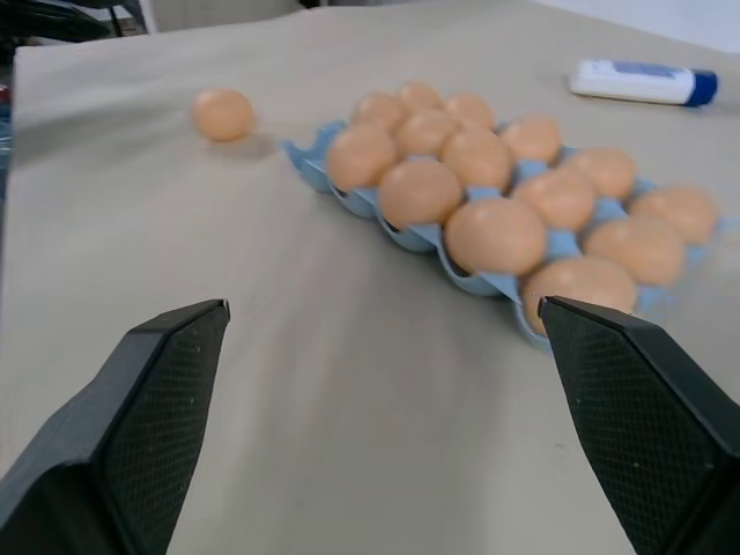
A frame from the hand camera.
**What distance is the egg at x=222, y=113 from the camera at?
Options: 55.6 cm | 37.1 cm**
37.1 cm

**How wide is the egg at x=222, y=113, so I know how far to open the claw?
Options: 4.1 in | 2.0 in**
2.0 in

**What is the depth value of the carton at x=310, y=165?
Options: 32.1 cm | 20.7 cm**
32.1 cm

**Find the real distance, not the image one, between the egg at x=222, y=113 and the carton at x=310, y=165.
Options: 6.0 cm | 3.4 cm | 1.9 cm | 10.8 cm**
10.8 cm

